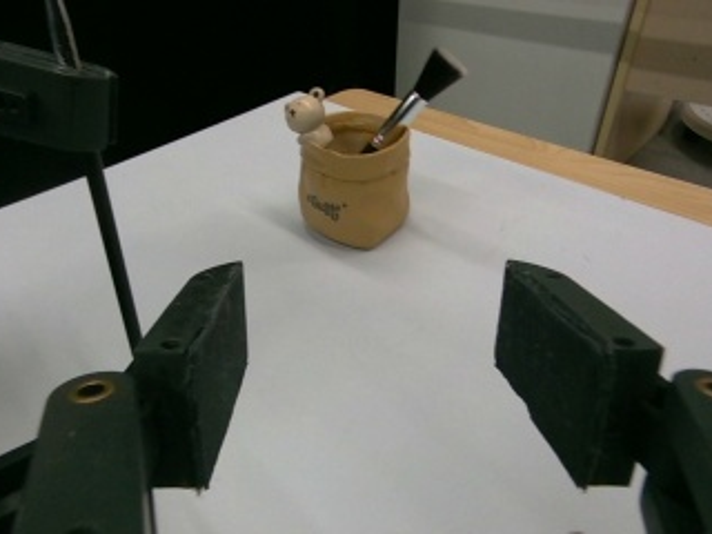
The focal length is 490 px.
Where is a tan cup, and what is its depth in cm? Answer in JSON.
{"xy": [352, 185], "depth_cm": 32.2}
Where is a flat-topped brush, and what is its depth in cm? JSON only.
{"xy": [443, 72], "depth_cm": 30.2}
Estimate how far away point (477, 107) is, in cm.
155.0
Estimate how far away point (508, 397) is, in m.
0.25
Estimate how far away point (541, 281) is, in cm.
9.1
